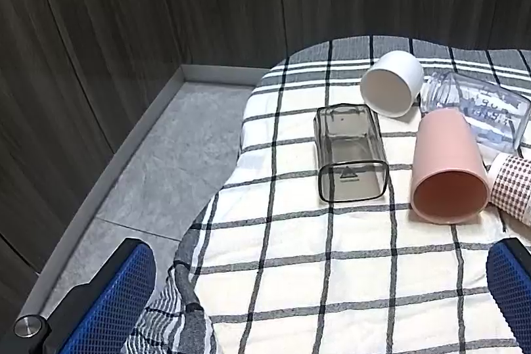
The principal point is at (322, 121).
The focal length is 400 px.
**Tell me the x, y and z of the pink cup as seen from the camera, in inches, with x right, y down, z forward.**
[5.0, 2.5, 15.3]

